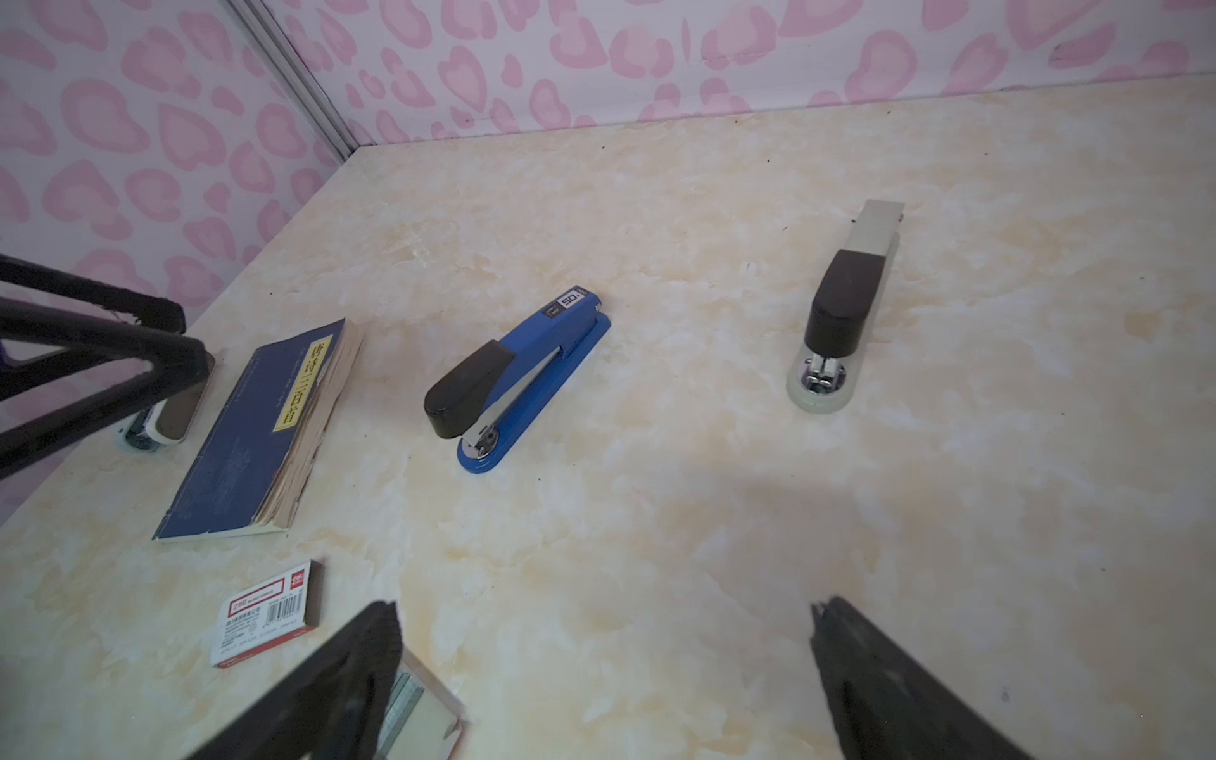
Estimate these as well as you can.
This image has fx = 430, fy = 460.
Q: Check the length of the blue stapler located at 487,399.
[A] 9.7 inches [B] 3.1 inches [C] 5.5 inches [D] 1.7 inches
A: C
Q: Which of these is closer to the viewer: the dark blue booklet located at 238,494 or the blue stapler located at 487,399?
[A] the dark blue booklet [B] the blue stapler
A: B
Q: Could you tell me whether the blue stapler located at 487,399 would fit into a gap 4 inches wide?
[A] Yes [B] No
A: A
Q: For the log: distance between the blue stapler located at 487,399 and the dark blue booklet located at 238,494?
[A] 9.4 inches [B] 32.6 inches [C] 17.5 inches
A: A
